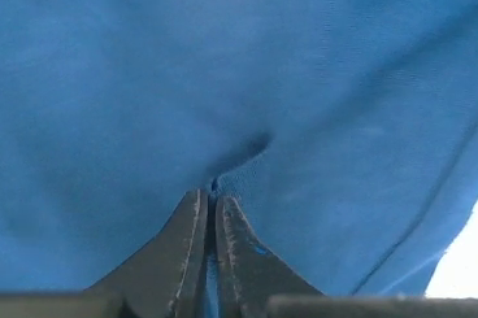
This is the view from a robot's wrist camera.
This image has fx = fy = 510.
If I'm looking through this camera, how far away is the blue cloth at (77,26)? [m] Format: JSON
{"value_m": 0.143}

Please say if the blue cloth is on the left or right of the tool. Format: JSON
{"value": "left"}

